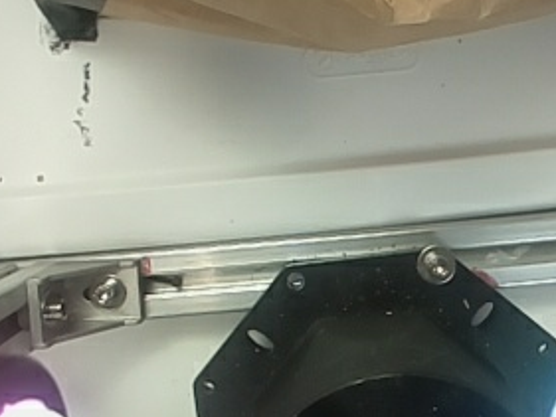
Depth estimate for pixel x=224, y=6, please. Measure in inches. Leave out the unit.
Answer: 7.0
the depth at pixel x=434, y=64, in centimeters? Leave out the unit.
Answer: 28.5
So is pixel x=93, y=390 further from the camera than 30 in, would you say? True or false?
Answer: false
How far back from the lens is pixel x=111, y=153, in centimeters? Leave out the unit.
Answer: 30.1
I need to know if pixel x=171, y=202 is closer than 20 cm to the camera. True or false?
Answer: false
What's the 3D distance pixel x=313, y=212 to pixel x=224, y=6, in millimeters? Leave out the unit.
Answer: 134
